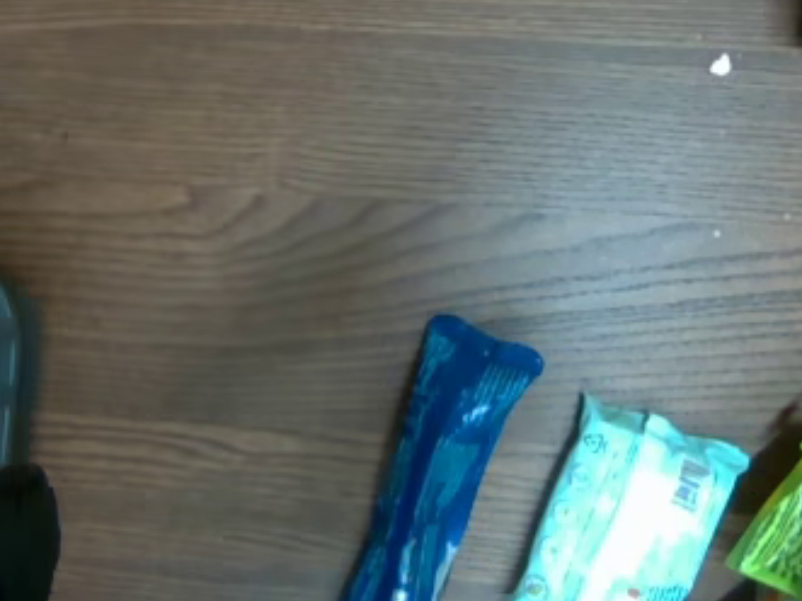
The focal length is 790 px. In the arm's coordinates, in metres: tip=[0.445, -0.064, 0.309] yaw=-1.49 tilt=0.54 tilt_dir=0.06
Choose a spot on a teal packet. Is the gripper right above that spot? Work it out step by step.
Teal packet: at (645, 483)
Where the gripper would land: (448, 353)
Gap right in the picture ≈ 0.093 m
Gap up in the picture ≈ -0.061 m
Picture right, in the arm's axes = (cos(yaw), sin(yaw)) = (cos(-1.49), sin(-1.49)) = (0.081, -0.997)
Picture up, in the arm's axes = (-sin(yaw), cos(yaw)) = (0.997, 0.081)
Move = gap right × picture right + gap up × picture up = 0.093 × (0.081, -0.997) + (-0.061) × (0.997, 0.081) = (-0.053, -0.098) m
Target = tip + move = (0.445, -0.064) + (-0.053, -0.098) = (0.392, -0.162) m
Distance to move = √((-0.053)² + (-0.098)²) = 0.111 m
Lined up (within 0.02 m)? 0.111 ≥ 0.02, so no
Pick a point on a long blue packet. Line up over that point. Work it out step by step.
Long blue packet: at (480, 371)
Where the gripper would land: (448, 353)
Gap right in the picture ≈ 0.015 m
Gap up in the picture ≈ -0.008 m
Picture right, in the arm's axes = (cos(yaw), sin(yaw)) = (cos(-1.49), sin(-1.49)) = (0.081, -0.997)
Picture up, in the arm's axes = (-sin(yaw), cos(yaw)) = (0.997, 0.081)
Move = gap right × picture right + gap up × picture up = 0.015 × (0.081, -0.997) + (-0.008) × (0.997, 0.081) = (-0.007, -0.016) m
Target = tip + move = (0.445, -0.064) + (-0.007, -0.016) = (0.438, -0.080) m
Distance to move = √((-0.007)² + (-0.016)²) = 0.017 m
Lined up to begin with (within 0.02 m)? 0.017 < 0.02, so yes
